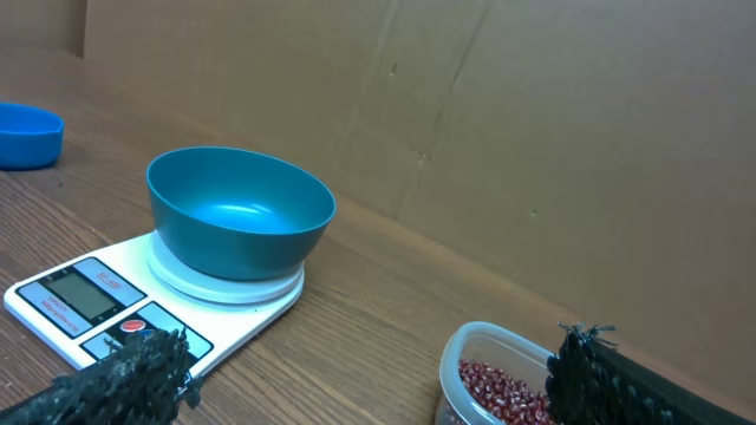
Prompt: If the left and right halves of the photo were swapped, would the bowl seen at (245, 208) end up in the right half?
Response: yes

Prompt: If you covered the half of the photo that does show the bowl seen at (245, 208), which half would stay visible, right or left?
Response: right

